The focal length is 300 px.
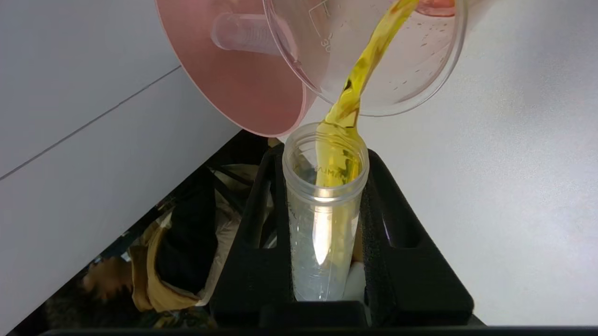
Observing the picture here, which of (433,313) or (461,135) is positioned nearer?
(433,313)

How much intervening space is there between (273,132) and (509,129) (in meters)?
0.17

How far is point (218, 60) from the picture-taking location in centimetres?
28.4

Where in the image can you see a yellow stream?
[360,78]

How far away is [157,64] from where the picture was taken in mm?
387

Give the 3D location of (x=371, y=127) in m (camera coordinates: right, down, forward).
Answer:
(0.070, -0.039, 0.292)

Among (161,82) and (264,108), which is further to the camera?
(161,82)

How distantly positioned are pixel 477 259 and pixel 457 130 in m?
0.17

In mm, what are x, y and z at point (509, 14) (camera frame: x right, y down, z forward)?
(116, -85, 166)

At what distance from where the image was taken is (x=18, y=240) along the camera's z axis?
402 millimetres

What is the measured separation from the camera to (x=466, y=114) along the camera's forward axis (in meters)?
0.22

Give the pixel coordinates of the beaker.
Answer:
(421, 78)

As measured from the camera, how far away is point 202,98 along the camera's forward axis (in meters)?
0.55

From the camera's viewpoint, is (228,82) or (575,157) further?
(228,82)

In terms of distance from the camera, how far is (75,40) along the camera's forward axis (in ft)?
0.90

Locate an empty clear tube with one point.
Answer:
[242,33]

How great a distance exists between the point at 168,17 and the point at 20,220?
0.34m

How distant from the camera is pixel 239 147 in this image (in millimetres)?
1096

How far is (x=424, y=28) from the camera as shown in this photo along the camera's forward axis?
0.20 meters

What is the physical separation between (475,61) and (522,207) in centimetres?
13.0
